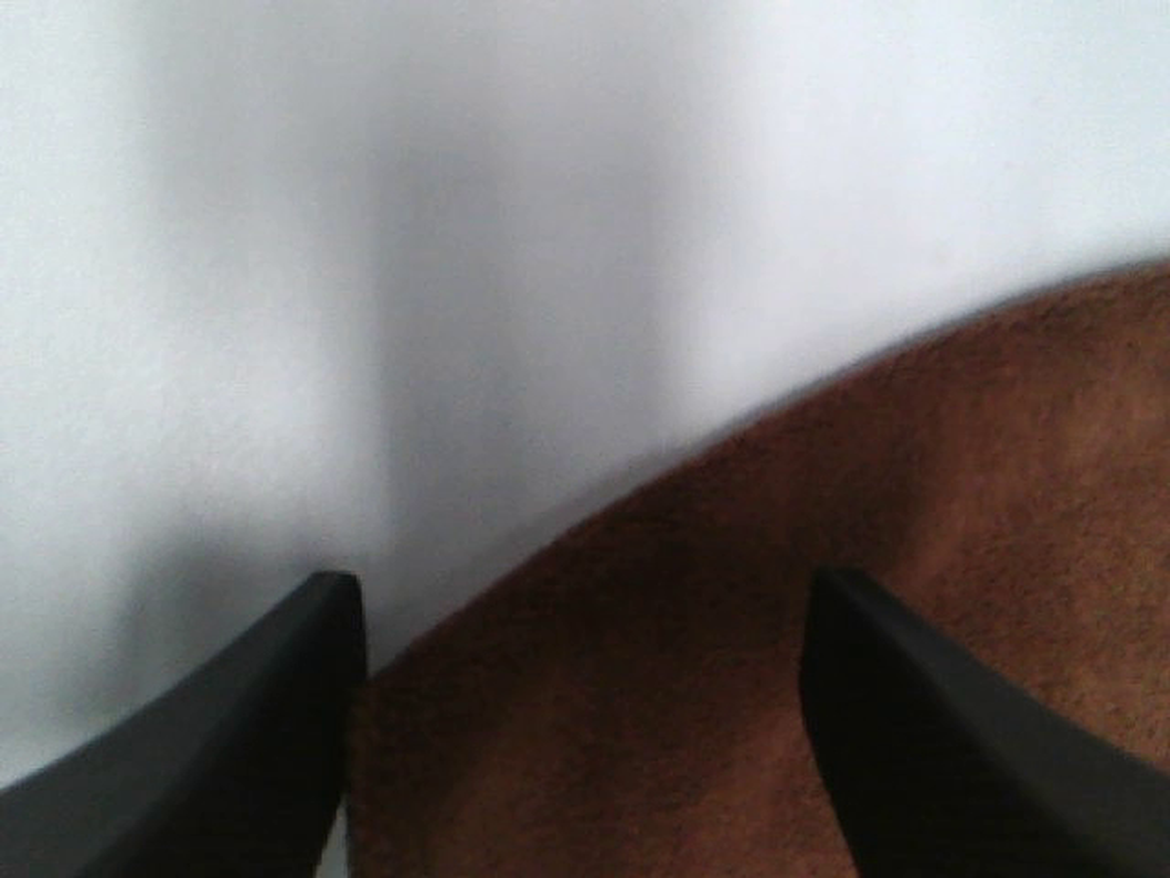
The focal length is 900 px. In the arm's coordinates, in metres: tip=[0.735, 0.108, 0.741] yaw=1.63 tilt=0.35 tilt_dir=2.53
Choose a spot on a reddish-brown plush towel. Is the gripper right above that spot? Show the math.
Reddish-brown plush towel: pixel (595, 723)
Where the gripper would land: (572, 624)
Gap right in the image ≈ 0.003 m
Gap up in the image ≈ -0.014 m
Image right, in the arm's axes = (cos(yaw), sin(yaw)) = (cos(1.63), sin(1.63)) = (-0.059, 0.998)
Image up, in the arm's axes = (-sin(yaw), cos(yaw)) = (-0.998, -0.059)
Move = gap right · image right + gap up · image up = 0.003 · (-0.059, 0.998) + (-0.014) · (-0.998, -0.059) = (0.014, 0.004) m
New position = tip + move = (0.735, 0.108) + (0.014, 0.004) = (0.749, 0.112) m
Length of the move = √(0.014² + 0.004²) = 0.015 m
Lined up (within 0.02 m)? 0.015 < 0.02, so yes
